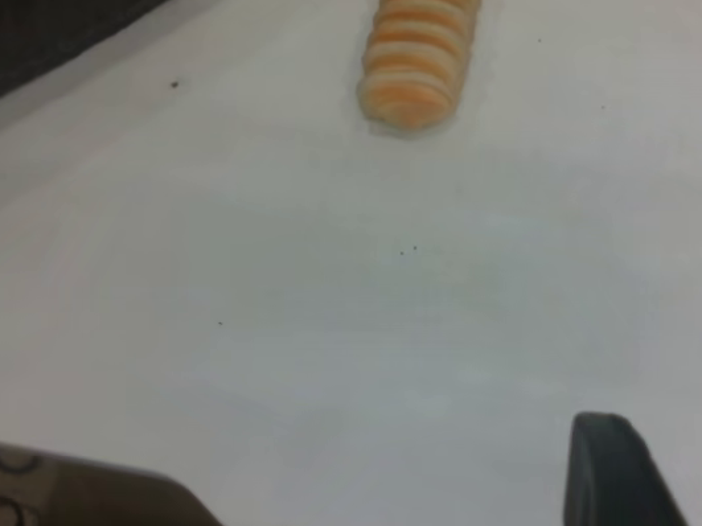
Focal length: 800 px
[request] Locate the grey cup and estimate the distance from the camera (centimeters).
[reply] The camera can't see the grey cup from here.
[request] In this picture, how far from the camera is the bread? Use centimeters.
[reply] 48.8 cm.
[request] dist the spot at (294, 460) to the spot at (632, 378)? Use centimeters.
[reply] 18.7 cm.
